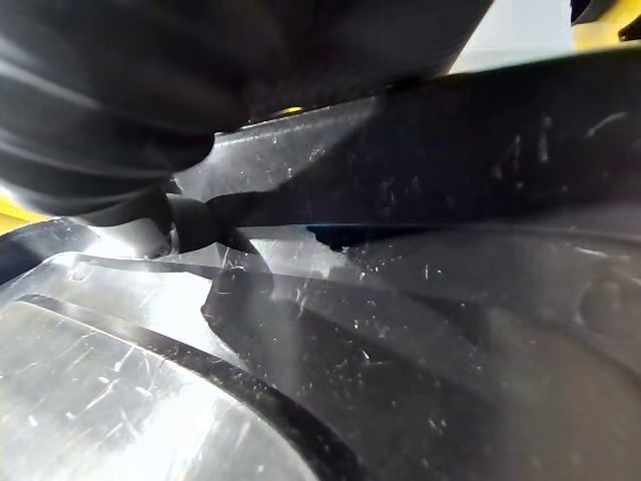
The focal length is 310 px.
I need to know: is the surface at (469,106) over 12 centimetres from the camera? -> no
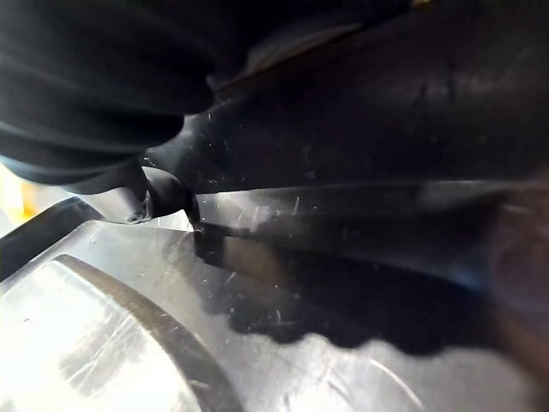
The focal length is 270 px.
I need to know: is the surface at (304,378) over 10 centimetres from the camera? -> no
